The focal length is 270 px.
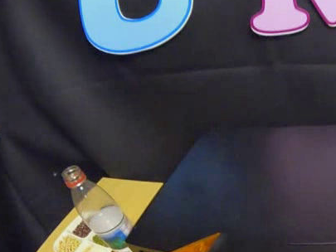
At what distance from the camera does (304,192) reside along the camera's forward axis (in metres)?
0.221

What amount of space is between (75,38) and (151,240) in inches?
23.18

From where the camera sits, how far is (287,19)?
0.427 m

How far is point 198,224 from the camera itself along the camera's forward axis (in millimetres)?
231

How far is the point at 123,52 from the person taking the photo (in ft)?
1.963

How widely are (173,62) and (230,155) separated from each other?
316 mm

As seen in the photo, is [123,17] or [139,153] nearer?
[123,17]

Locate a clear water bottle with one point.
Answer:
[100,217]

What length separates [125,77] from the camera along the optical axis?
62.6 cm

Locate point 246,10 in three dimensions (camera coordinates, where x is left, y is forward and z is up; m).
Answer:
(-0.129, 0.453, 0.254)

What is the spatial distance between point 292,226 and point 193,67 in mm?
434

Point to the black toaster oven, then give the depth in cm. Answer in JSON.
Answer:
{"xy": [311, 181], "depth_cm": 22.9}

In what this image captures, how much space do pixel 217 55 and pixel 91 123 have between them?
422 millimetres

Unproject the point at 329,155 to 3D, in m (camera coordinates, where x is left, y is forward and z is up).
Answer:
(-0.176, 0.257, -0.040)

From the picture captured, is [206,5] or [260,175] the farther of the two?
[206,5]

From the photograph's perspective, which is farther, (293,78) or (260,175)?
(293,78)

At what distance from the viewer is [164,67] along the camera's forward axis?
57.6 cm

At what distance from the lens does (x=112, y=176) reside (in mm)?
826

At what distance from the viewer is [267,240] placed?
0.186 metres
